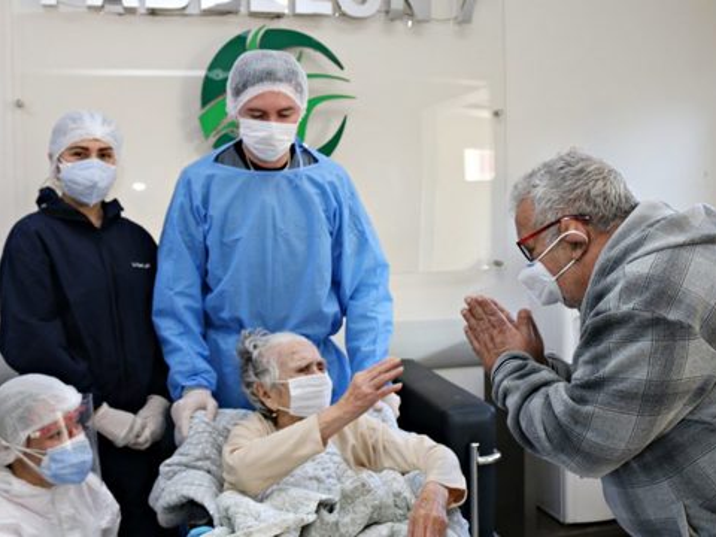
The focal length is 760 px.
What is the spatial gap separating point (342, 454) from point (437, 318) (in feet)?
4.52

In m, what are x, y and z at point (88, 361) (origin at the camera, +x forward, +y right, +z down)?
(2.26, -0.79, 0.27)

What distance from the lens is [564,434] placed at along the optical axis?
4.39ft

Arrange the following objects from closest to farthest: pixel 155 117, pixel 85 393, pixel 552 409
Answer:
pixel 552 409 → pixel 85 393 → pixel 155 117

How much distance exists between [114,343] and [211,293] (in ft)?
1.06

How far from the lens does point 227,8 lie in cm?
301

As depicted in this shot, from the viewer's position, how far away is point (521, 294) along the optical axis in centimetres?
344

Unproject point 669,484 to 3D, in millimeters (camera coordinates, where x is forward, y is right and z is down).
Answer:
(1382, 567, 393)

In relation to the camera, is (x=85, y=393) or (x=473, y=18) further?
(x=473, y=18)

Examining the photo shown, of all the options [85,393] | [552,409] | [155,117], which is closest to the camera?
[552,409]

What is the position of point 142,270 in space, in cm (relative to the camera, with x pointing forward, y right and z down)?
(240, -67, 1)

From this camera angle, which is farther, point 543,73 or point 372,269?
point 543,73

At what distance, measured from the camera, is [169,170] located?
10.00ft

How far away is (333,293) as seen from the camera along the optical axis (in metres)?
2.39

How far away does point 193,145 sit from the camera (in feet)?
10.0

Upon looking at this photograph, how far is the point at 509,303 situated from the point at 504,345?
1.89 meters

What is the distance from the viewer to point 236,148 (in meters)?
2.38

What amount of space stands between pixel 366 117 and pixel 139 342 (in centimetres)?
141

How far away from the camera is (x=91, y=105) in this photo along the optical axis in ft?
9.73

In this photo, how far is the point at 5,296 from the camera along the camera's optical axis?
86.6 inches

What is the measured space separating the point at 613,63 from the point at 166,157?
2037 millimetres

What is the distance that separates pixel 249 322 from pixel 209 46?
1.32 m

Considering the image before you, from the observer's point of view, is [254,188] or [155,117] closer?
[254,188]
